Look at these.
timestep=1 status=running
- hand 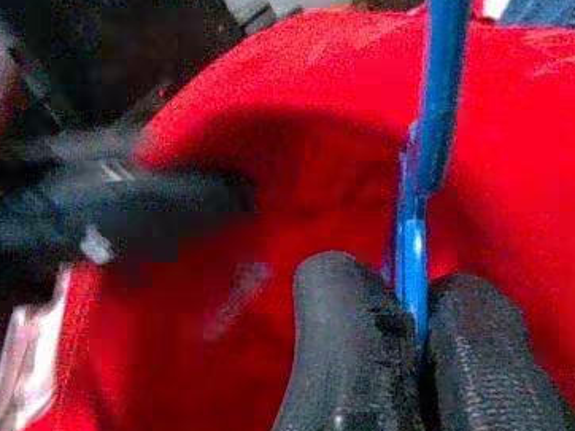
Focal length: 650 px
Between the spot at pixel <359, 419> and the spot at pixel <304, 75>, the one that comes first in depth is the spot at pixel <359, 419>.
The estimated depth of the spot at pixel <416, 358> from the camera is 0.075 m.
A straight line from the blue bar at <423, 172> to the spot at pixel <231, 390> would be 0.175 m long.
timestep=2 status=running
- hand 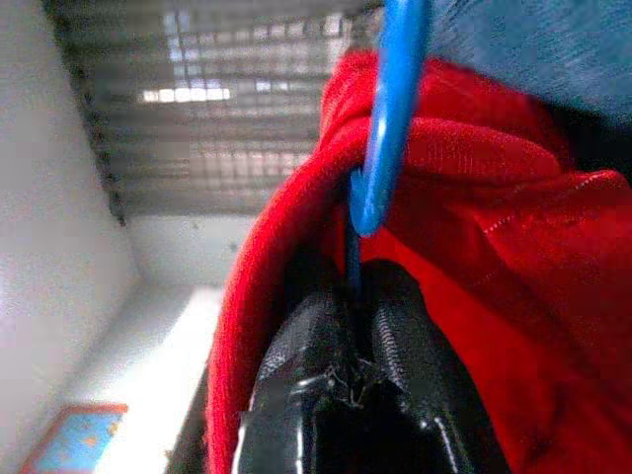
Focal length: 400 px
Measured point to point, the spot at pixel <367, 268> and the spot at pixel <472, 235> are 0.036 m apart.
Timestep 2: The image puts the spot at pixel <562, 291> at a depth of 0.104 m.
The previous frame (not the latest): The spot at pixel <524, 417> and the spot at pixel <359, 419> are 0.017 m apart.
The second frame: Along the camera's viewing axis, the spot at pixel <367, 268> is 0.088 m out.
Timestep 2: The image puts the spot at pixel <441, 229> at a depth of 0.106 m.
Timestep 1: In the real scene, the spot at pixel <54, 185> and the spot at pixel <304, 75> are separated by 0.076 m, point to point.
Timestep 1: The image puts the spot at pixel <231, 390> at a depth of 0.238 m.
